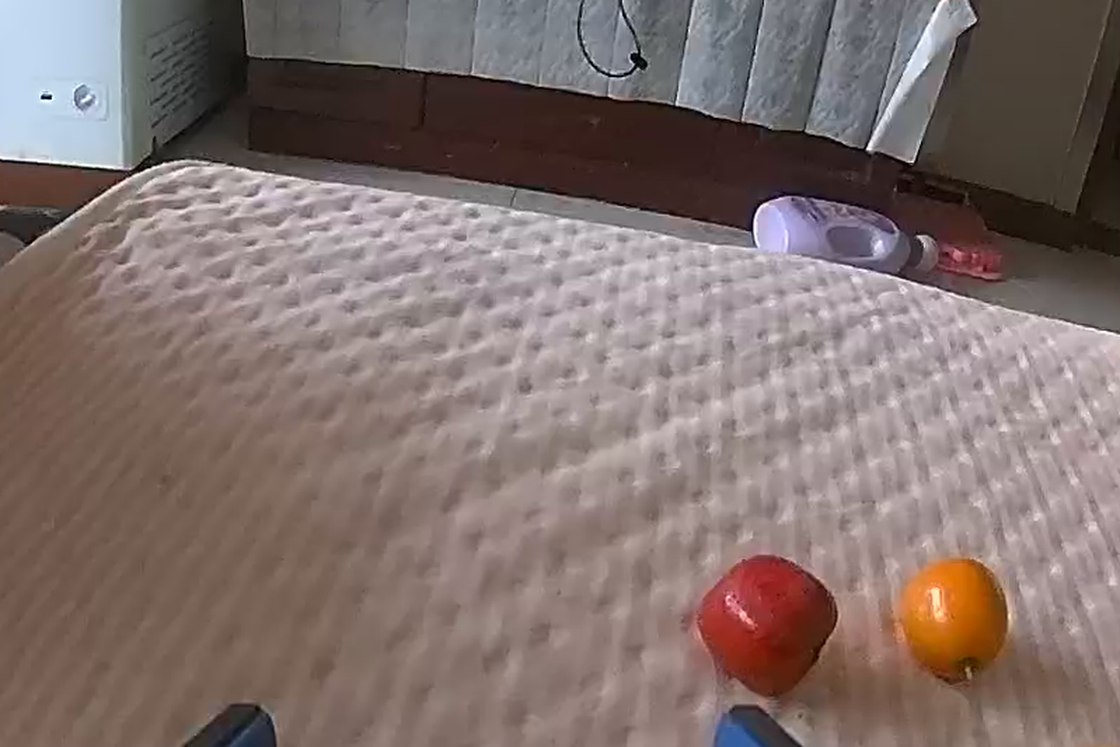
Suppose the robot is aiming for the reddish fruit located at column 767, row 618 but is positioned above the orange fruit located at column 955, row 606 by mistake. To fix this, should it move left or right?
left
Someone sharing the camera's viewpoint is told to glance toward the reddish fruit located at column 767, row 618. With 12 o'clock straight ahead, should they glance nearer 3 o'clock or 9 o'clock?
3 o'clock
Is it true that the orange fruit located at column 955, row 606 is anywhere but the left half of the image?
yes
